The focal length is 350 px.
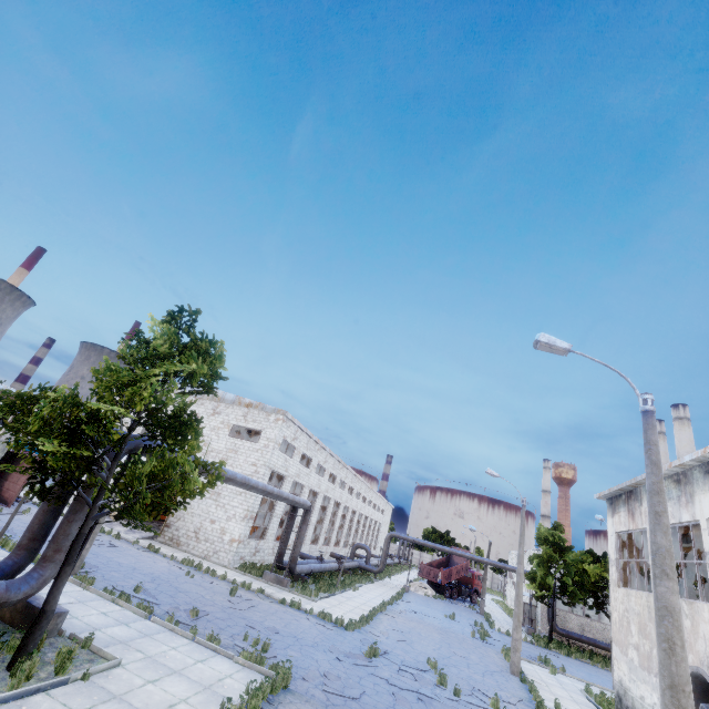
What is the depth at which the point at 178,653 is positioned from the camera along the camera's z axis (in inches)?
412

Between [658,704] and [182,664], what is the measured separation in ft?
58.1

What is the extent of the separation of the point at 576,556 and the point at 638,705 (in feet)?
66.3

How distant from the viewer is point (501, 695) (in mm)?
15055

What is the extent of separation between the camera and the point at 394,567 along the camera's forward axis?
64.3 m

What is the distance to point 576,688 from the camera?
64.6 ft

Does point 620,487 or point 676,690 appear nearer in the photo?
point 676,690

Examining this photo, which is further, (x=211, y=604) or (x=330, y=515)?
(x=330, y=515)

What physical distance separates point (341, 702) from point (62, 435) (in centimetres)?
1074

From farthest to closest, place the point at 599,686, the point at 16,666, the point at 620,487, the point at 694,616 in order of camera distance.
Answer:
the point at 599,686, the point at 620,487, the point at 694,616, the point at 16,666

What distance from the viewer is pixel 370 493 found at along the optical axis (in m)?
60.3

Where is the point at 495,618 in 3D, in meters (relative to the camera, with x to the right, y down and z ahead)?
(15.29, 28.60, 38.38)

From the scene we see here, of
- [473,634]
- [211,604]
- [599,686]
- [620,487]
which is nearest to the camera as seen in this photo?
[211,604]

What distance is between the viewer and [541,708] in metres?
14.1

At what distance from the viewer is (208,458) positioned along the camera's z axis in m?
28.6

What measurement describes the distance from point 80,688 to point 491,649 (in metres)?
24.4

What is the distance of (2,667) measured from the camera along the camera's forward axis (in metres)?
7.60

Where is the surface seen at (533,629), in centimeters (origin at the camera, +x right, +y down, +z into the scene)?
(1718, 2643, 3403)

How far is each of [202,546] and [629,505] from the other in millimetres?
26596

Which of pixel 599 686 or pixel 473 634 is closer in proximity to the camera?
pixel 599 686

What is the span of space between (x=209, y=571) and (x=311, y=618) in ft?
23.4

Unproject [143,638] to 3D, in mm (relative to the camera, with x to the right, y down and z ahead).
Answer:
(-6372, 8579, 10703)

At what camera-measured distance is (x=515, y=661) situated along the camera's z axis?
18.8 meters
